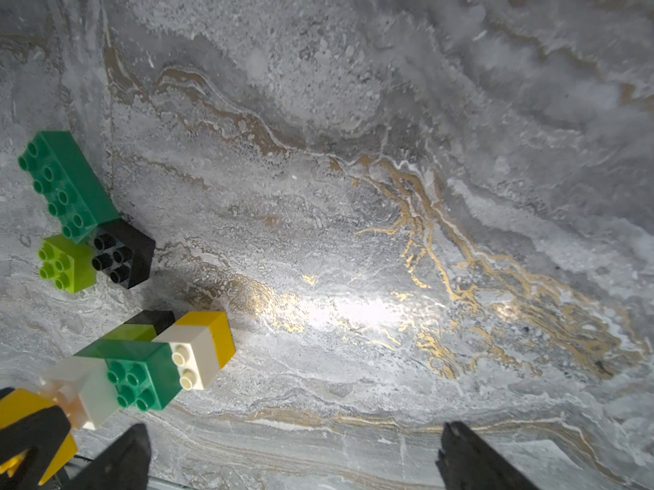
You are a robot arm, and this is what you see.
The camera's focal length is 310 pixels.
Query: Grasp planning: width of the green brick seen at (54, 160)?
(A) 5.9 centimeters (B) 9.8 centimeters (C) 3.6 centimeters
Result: (C)
